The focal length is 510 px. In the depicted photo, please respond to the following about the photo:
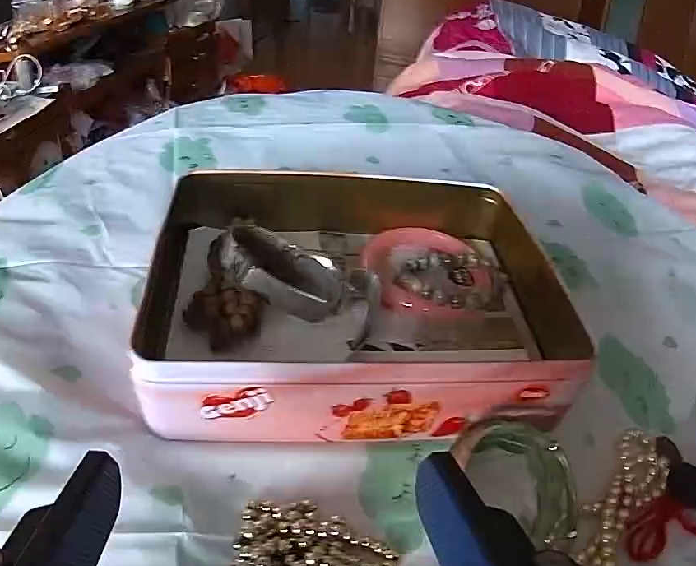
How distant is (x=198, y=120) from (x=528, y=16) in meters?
1.458

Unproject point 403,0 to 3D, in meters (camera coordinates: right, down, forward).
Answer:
(0.393, -1.705, 2.718)

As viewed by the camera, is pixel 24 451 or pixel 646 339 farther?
pixel 646 339

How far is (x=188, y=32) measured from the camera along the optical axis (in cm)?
164.1

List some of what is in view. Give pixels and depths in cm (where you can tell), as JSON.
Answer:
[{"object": "pink bangle", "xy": [426, 274]}, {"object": "brown bead bracelet", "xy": [225, 311]}, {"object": "cluttered dresser", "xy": [64, 39], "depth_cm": 104.0}, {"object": "pink biscuit tin", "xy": [344, 410], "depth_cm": 19.0}, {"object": "green glass bangle", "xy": [533, 459]}, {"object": "pearl necklace", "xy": [624, 500]}]

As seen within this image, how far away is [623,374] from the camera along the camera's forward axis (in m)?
0.256

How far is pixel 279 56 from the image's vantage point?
9.665 feet

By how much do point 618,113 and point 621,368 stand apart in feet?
2.195

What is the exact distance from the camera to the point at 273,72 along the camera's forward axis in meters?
2.612

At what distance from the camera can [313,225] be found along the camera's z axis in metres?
0.313

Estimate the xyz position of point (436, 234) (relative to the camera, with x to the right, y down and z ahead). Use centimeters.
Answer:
(5.6, -3.1, 31.6)

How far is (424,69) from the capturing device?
3.407 feet

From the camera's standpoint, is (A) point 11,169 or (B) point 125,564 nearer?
(B) point 125,564

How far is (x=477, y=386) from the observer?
192mm

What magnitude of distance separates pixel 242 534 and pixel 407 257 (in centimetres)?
19.6

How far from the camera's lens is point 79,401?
18.9cm

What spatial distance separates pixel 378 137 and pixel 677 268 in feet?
0.914
